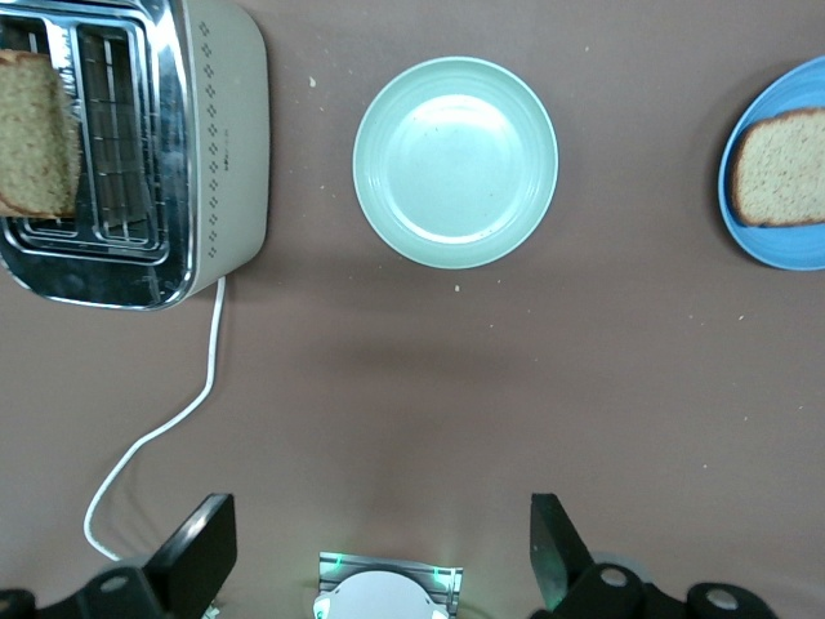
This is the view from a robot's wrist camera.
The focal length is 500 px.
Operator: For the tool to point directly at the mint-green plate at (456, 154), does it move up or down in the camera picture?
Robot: up
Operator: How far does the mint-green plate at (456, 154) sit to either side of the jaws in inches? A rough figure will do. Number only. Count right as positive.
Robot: 2
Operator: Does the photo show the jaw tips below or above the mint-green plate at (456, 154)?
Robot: below
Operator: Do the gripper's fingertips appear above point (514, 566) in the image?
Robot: yes
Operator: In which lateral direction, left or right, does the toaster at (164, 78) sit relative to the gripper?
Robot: left
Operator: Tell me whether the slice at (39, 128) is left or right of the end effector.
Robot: left
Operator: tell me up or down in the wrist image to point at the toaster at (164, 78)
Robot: up
